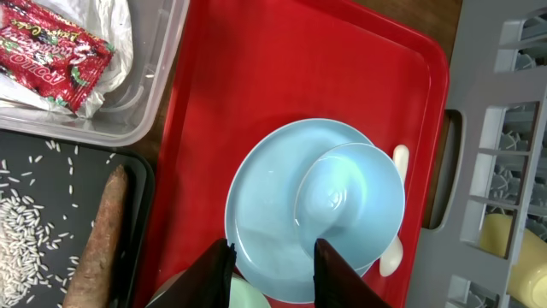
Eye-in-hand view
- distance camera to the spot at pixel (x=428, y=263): 12.9 inches
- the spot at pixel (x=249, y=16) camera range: 10.2 inches
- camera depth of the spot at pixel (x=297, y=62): 10.9 inches
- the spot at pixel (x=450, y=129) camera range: 13.1 inches
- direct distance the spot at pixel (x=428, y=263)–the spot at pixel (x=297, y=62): 10.9 inches
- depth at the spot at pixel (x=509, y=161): 10.7 inches
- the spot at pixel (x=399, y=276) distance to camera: 13.1 inches
